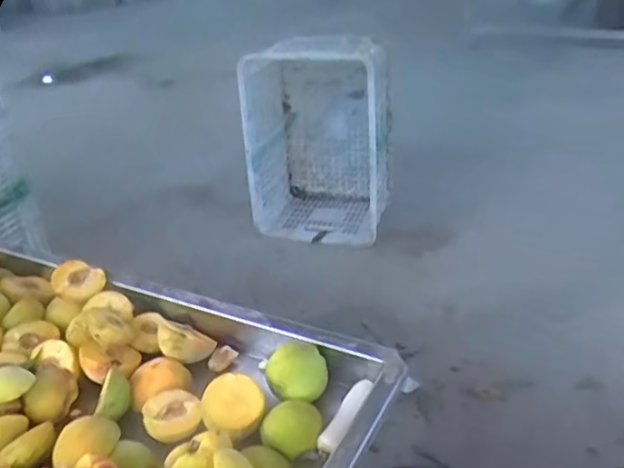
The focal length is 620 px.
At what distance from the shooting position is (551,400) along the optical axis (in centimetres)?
112.5

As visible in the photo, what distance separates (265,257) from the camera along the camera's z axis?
178.9 centimetres

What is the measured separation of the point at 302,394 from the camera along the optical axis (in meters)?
0.617

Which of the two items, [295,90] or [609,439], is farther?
[295,90]

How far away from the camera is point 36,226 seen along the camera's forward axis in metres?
1.525

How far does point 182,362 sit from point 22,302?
0.809ft

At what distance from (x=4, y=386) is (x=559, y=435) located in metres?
0.884

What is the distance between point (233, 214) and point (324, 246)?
11.35 inches

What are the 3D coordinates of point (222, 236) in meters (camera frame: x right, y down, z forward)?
(-0.264, 0.007, 1.822)

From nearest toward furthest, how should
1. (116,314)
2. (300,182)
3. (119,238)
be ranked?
(116,314) → (300,182) → (119,238)

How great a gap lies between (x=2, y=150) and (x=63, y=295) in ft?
2.682

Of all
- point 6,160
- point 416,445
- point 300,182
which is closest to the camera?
point 416,445

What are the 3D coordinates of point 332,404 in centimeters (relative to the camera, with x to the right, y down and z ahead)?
(2.2, 18.6, 67.2)

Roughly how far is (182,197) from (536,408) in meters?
1.148

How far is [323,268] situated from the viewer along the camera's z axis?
171.8 cm

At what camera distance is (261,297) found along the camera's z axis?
192.4 centimetres

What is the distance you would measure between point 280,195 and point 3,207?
0.715m

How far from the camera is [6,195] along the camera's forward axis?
1.418m

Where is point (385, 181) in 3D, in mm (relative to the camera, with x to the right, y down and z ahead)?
(201, -145, 1683)

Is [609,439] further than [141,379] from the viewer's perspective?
Yes

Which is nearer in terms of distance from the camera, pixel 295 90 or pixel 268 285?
pixel 295 90

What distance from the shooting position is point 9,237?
4.600 feet

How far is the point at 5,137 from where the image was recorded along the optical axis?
1.406 metres
